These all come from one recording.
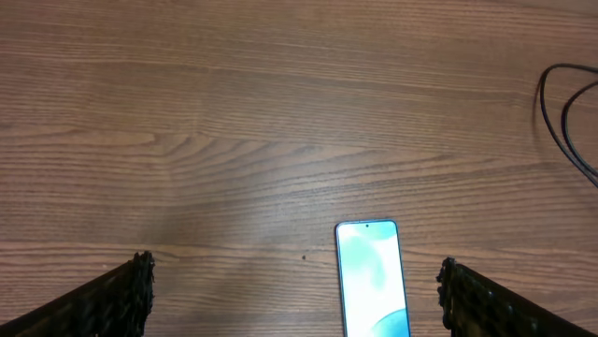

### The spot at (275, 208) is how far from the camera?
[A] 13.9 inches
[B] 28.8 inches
A

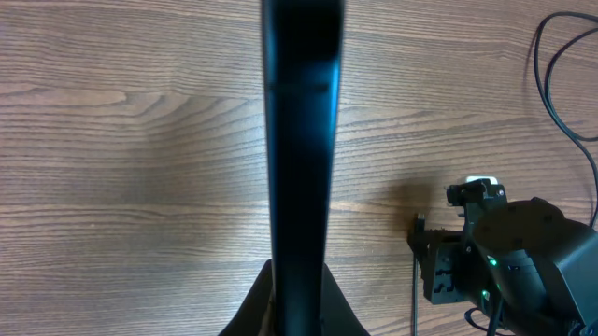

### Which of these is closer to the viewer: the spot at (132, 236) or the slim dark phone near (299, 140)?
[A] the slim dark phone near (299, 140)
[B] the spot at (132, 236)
A

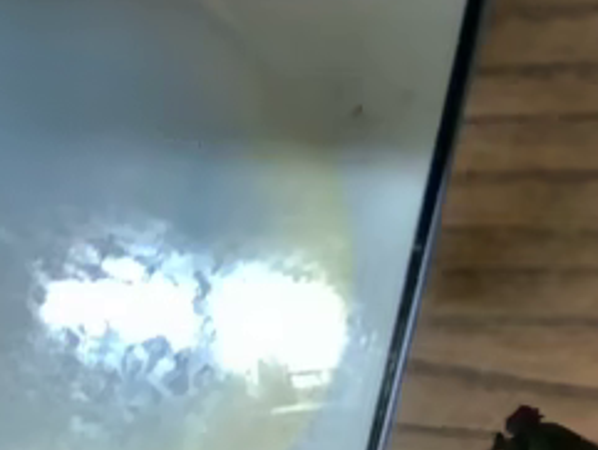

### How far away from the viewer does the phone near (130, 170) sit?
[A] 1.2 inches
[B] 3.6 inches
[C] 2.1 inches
B

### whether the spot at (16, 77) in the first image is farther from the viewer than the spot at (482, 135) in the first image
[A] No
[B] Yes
A

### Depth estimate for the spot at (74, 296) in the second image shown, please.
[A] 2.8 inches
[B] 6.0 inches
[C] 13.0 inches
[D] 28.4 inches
C

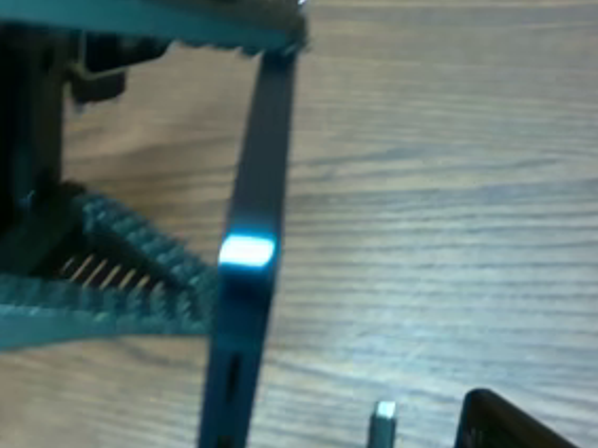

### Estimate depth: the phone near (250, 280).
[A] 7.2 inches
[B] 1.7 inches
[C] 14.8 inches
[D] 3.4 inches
D

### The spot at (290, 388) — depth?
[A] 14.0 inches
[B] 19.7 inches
A

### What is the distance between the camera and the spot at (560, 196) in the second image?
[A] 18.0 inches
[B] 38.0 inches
A

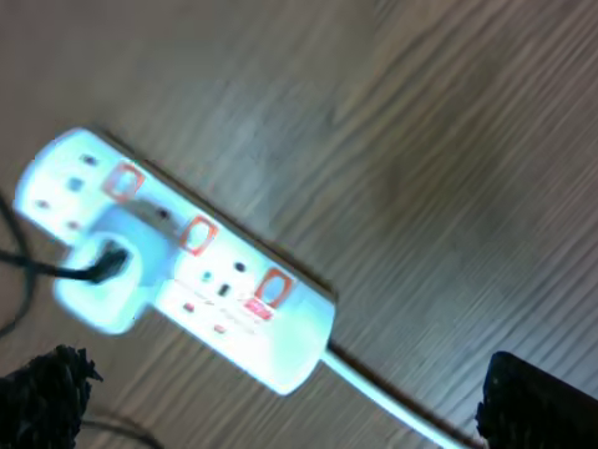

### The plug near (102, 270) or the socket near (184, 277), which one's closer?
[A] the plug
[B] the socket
A

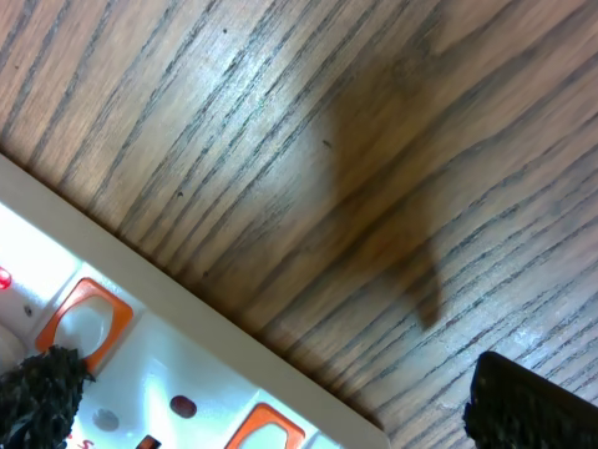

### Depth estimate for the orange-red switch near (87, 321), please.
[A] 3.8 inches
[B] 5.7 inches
A

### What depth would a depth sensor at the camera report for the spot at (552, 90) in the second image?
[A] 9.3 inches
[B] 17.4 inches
B

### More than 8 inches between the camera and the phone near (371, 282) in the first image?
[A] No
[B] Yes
B

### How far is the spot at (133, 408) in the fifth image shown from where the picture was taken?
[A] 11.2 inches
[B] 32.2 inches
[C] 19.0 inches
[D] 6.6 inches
A

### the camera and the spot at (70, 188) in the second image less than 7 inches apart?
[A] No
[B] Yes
A

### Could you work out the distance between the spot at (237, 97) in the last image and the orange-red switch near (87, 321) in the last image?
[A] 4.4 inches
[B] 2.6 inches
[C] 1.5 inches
B

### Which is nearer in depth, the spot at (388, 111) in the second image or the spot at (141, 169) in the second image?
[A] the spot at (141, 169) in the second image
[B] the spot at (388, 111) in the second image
A

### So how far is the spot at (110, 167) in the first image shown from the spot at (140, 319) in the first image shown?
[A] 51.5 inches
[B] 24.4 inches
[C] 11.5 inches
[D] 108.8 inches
C

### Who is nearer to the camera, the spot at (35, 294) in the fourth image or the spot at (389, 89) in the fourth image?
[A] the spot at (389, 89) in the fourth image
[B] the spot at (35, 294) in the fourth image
B

